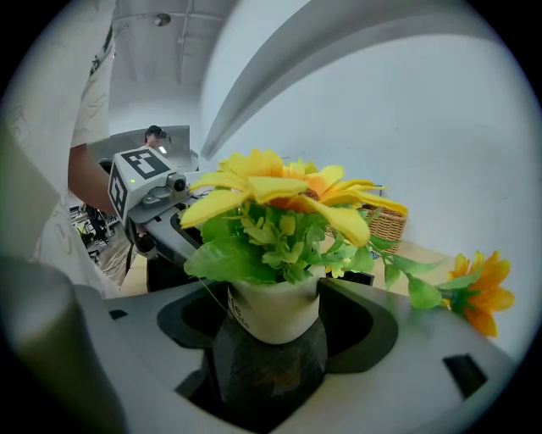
[INFO] depth of the surface at [212, 137]: 53.2 inches
[INFO] camera depth of the surface at [226, 132]: 45.8 inches
[INFO] distance from the surface at [226, 132] to the surface at [199, 148]: 52.5 inches
[INFO] closer: the surface at [188, 240] or the surface at [302, 127]: The surface at [188, 240]
[INFO] the surface at [154, 185] distance to camera: 5.4 inches
[INFO] distance between the surface at [212, 137] and the surface at [302, 127]: 54.3 inches
[INFO] greater camera distance (the surface at [365, 151], the surface at [199, 148]): The surface at [199, 148]
